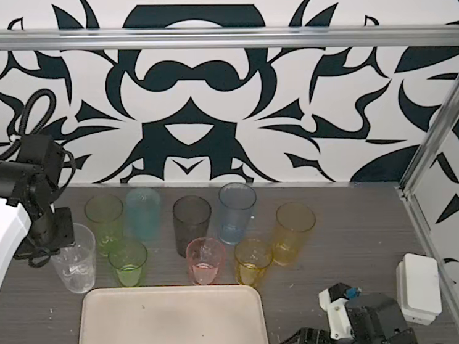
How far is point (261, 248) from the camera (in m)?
1.024
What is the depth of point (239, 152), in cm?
121.0
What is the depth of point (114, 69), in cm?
103.5
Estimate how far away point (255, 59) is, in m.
1.023
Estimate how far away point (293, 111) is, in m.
1.122
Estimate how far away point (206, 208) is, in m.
1.017
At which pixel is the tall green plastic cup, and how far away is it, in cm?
(105, 212), 100.1 cm
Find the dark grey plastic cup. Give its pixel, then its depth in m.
(191, 214), 1.015 m
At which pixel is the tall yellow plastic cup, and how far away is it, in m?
(293, 221), 0.989 m
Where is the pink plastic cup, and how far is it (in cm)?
(206, 258), 106.3 cm
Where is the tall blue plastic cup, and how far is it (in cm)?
(235, 199), 104.3 cm
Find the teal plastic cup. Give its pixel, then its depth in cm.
(142, 204), 110.5 cm
